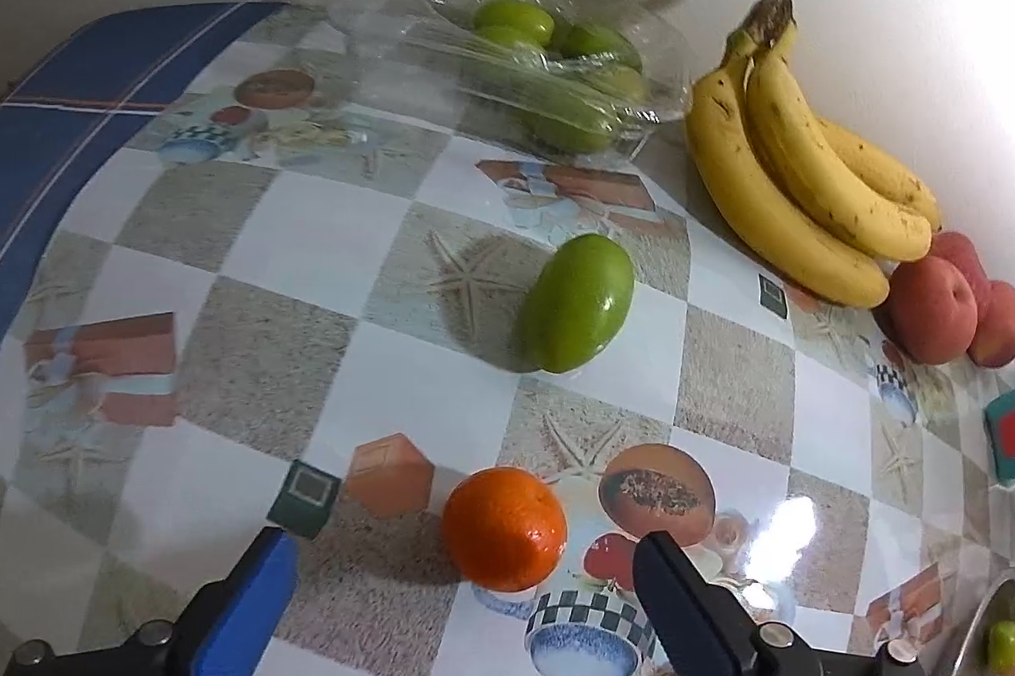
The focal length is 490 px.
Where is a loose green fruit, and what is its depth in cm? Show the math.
Location: (577, 304)
Opposite edges: (536, 280), (618, 333)
Apparent span = √((618 - 536)² + (333 - 280)²) = 98 px
Actual span ≈ 3.6 cm
Distance from the camera = focal length × actual span / apparent span = 490 × 3.6 / 98 = 18.0 cm
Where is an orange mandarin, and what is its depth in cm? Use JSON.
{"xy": [505, 528], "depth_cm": 13.6}
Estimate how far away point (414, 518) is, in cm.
16.8
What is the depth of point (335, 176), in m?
0.209
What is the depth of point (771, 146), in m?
0.192
